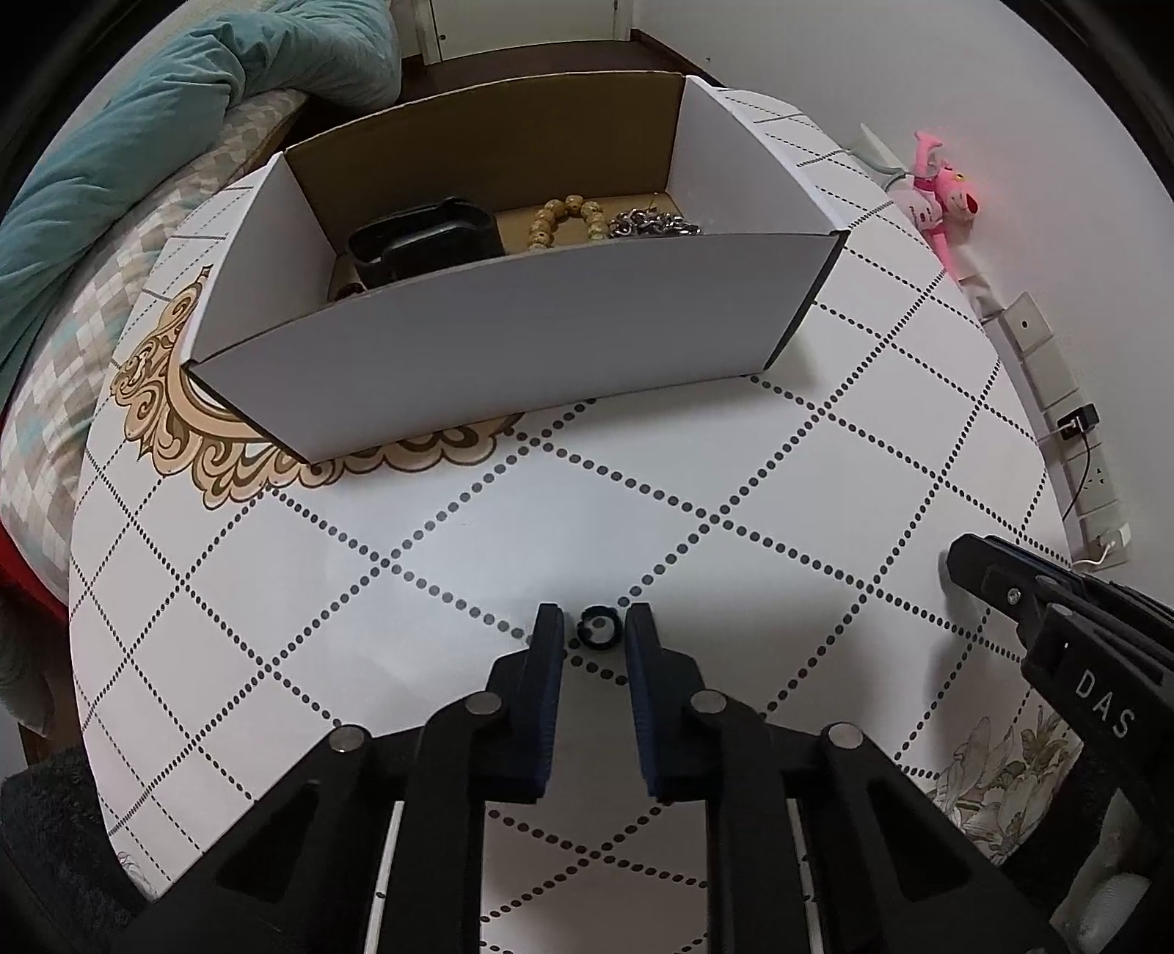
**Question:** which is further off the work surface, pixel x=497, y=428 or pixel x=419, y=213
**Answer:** Pixel x=419, y=213 is higher.

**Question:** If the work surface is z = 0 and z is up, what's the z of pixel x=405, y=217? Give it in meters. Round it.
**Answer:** It's 0.02 metres up.

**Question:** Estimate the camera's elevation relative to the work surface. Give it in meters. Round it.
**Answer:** The camera is at 0.13 metres.

